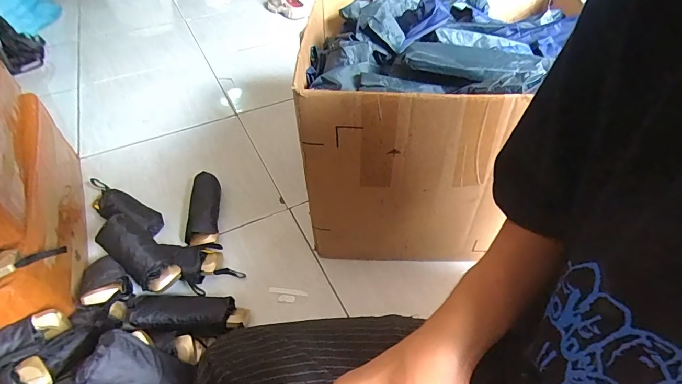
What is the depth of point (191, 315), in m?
0.55
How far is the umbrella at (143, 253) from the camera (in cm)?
61.7
